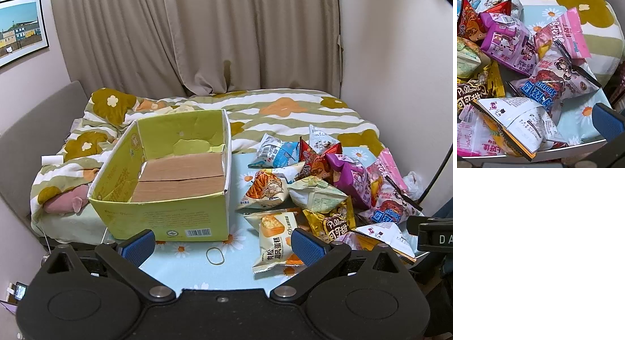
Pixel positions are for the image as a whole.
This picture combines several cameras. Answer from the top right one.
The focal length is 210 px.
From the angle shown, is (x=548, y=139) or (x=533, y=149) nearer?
(x=533, y=149)

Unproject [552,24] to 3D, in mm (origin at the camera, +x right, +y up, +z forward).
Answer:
(23, 117, 405)

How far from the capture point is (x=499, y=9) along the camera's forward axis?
0.395m

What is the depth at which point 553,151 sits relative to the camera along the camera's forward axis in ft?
0.949

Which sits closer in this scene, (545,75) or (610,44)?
(545,75)

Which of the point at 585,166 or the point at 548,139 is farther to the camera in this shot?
the point at 548,139

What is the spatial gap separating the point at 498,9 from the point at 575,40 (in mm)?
163

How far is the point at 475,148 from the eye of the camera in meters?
0.286

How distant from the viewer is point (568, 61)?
0.351 meters

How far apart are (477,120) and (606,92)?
862 millimetres

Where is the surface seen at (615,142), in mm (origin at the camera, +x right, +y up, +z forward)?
(28, -22, 74)

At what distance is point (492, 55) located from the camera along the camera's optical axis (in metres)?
0.324

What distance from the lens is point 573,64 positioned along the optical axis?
375mm

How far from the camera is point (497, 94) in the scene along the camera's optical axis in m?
0.361

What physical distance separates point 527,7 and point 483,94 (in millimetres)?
309

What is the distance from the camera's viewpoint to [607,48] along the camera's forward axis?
77.3 cm

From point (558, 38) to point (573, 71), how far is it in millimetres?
78
